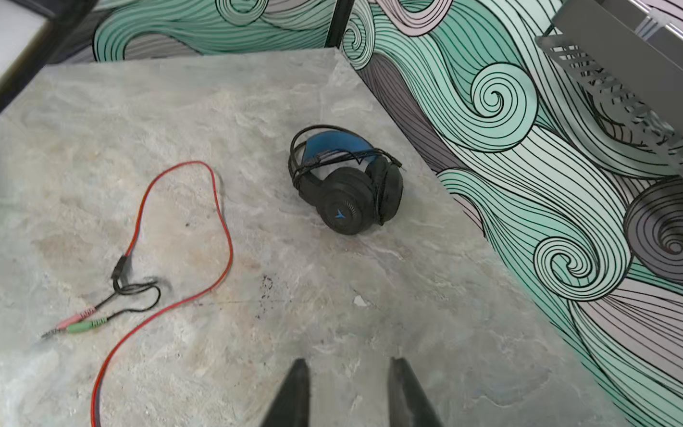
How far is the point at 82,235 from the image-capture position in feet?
1.392

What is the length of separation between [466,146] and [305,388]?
64.8cm

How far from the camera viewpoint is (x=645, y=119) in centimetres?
31.1

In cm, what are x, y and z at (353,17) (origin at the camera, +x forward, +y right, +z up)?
(79.5, 3.3, 46.9)

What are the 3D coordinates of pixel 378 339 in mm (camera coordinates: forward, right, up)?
(479, 55, -167)

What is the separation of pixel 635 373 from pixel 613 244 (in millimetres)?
202

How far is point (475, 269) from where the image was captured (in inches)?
23.73

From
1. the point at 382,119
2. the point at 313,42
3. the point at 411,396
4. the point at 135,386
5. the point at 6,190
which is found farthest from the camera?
the point at 313,42

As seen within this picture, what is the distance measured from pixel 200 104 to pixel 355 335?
0.466 m

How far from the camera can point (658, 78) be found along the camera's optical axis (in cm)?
29.0

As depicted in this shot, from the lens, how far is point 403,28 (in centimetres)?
69.2

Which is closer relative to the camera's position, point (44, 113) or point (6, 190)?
point (6, 190)

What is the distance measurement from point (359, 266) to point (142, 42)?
1.941ft

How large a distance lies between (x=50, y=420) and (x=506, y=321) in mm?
611

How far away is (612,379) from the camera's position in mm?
556

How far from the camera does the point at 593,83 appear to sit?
1.106 ft

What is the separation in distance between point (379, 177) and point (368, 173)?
0.038 meters

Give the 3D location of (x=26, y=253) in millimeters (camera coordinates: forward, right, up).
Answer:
(395, -372, -43)

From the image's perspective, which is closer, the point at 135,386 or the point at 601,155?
the point at 135,386

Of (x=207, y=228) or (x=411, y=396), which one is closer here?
(x=411, y=396)

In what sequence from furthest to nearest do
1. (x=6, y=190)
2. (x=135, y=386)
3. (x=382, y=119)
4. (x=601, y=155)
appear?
(x=382, y=119)
(x=601, y=155)
(x=6, y=190)
(x=135, y=386)

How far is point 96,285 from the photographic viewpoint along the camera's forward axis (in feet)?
1.320

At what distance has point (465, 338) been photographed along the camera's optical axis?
1.719ft
